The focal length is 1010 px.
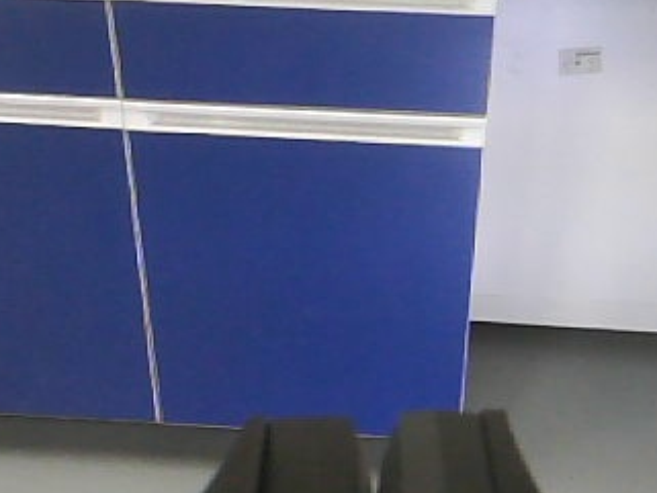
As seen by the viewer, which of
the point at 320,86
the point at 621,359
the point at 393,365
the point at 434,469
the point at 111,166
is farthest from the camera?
the point at 621,359

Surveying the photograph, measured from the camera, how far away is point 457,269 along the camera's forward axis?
115.1 centimetres

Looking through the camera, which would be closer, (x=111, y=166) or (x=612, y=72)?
(x=111, y=166)

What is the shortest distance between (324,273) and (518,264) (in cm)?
46.9

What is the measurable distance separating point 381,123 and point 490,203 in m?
0.463

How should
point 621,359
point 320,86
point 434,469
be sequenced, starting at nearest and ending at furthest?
point 434,469 → point 320,86 → point 621,359

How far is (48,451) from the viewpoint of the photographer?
1386 millimetres

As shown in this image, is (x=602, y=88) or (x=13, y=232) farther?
(x=602, y=88)

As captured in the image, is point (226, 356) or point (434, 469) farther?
point (226, 356)

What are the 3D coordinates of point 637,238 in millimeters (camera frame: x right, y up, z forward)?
(458, 12, 1481)

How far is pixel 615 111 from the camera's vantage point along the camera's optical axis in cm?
137.8

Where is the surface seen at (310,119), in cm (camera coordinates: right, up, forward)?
(-2.0, 13.6, 107.5)

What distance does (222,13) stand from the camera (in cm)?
102.4

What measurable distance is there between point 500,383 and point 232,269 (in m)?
0.496

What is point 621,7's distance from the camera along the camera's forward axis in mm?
1295

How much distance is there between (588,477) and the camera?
4.305ft

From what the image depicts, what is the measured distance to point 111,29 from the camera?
3.444ft

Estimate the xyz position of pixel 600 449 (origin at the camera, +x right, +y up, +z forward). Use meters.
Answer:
(0.368, -0.274, 1.357)

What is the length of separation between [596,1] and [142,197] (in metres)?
0.634

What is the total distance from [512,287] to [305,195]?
55.1 centimetres

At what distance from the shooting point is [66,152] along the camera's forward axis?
3.710 ft

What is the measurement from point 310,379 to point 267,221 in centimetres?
23.2

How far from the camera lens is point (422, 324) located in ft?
3.939
